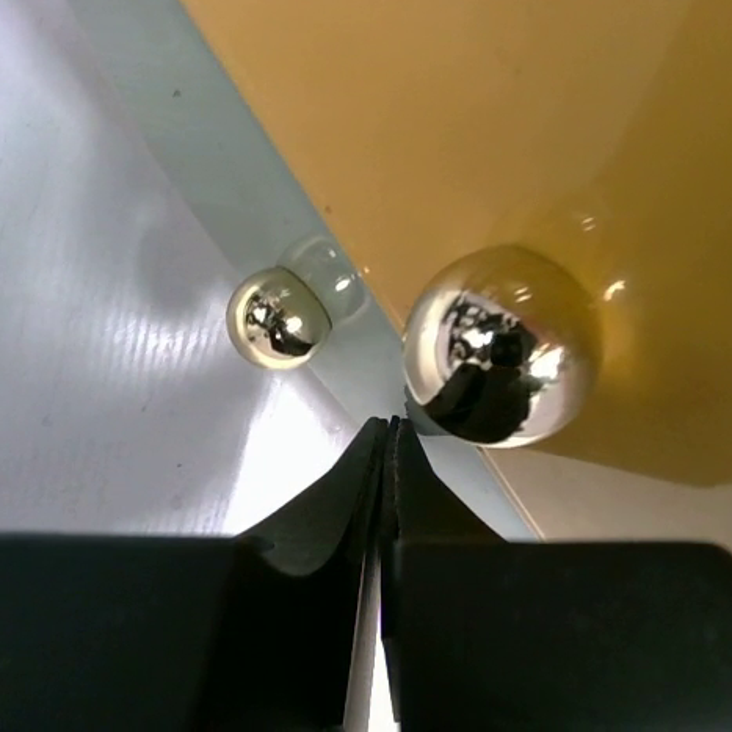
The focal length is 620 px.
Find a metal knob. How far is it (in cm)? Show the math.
Position in the image: (276, 320)
Endpoints: (240, 286), (310, 356)
Span in pixels = √((310 − 240)² + (356 − 286)²) = 99 px
Physical span ≈ 2.1 cm
Depth = focal length × physical span / span in pixels = 620 × 2.1 / 99 = 13.2 cm
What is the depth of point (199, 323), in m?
0.182
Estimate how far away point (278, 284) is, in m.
0.129
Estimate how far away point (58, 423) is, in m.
0.165
